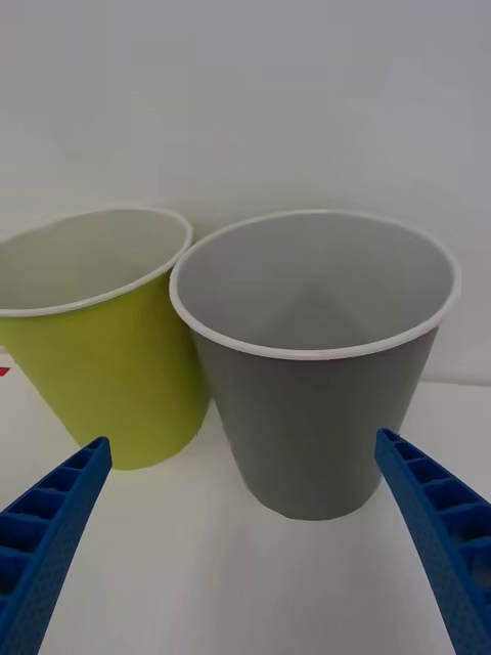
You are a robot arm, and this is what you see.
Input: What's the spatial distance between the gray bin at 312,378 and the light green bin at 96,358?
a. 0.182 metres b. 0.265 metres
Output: a. 0.182 metres
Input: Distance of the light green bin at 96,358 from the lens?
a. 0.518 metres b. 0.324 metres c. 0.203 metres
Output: b. 0.324 metres
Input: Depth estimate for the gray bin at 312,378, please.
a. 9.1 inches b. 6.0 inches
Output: a. 9.1 inches
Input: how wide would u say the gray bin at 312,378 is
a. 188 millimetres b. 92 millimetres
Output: a. 188 millimetres
